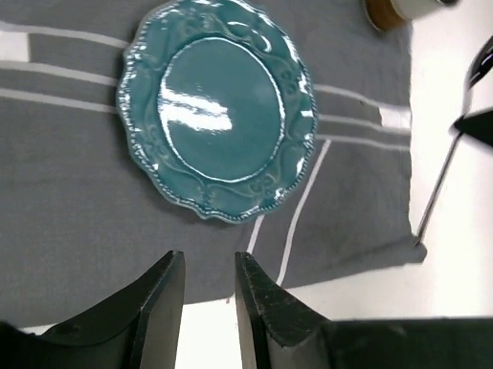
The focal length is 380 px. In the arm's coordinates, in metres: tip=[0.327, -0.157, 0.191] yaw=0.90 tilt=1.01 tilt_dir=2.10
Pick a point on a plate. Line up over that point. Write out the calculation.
Plate: pixel (215, 101)
Where the gripper would land: (105, 241)
Error right in the image ≈ 0.097 m
Error up in the image ≈ 0.125 m
Image right, in the arm's axes = (cos(yaw), sin(yaw)) = (cos(0.90), sin(0.90)) = (0.622, 0.783)
Image up, in the arm's axes = (-sin(yaw), cos(yaw)) = (-0.783, 0.622)
Move = error right × image right + error up × image up = 0.097 × (0.622, 0.783) + 0.125 × (-0.783, 0.622) = (-0.038, 0.154) m
New position = tip + move = (0.327, -0.157) + (-0.038, 0.154) = (0.289, -0.003) m
Distance to move = √((-0.038)² + 0.154²) = 0.159 m
Lined up before moving (within 0.02 m)? 0.159 ≥ 0.02, so no
